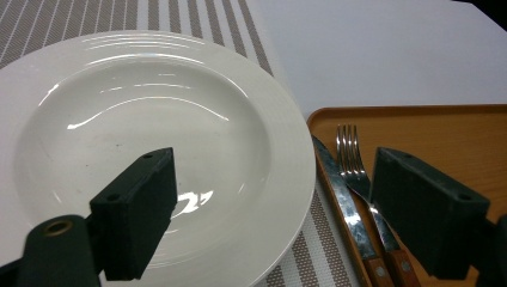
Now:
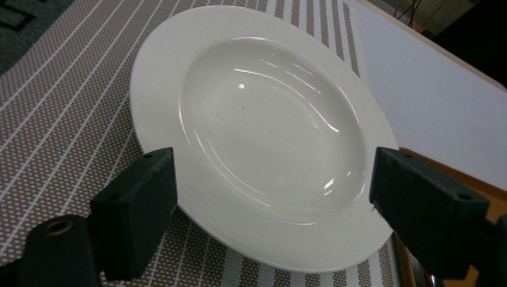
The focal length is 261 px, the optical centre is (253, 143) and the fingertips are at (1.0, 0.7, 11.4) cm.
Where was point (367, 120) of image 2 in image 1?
[263, 99]
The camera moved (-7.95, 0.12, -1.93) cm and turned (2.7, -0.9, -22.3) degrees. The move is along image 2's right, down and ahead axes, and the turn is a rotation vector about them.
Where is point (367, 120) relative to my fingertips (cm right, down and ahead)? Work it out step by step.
Same point in image 1: (263, 99)
Lens distortion: small
Without the rotation = (263, 99) rotated by (-2.7, 0.9, 22.3) degrees = (280, 119)
Parallax in x = 280 - 367 = -87 px
Pixels from centre = 280 - 253 = 27 px
Depth = (focal length × move right - pixels from centre × move ahead) / parallax = (261 × (-7.95) - 27 × (-1.93)) / (-87) = (-2074.95 - (-52.11)) / (-87) = -2022.84 / (-87) = 23.3 cm
Right of the camera = (x - centre x) × depth / focal length = (367 - 253) × 23.3 / 261 = 10.2 cm
Down from the camera = (y - centre y) × depth / focal length = (120 - 143) × 23.3 / 261 = -2.1 cm
Offset = (right, down, depth) - fingertips = (10.2, -2.1, 23.3) - (1.0, 0.7, 11.4) = (9.2, -2.8, 11.9) cm
Between the fingers? no
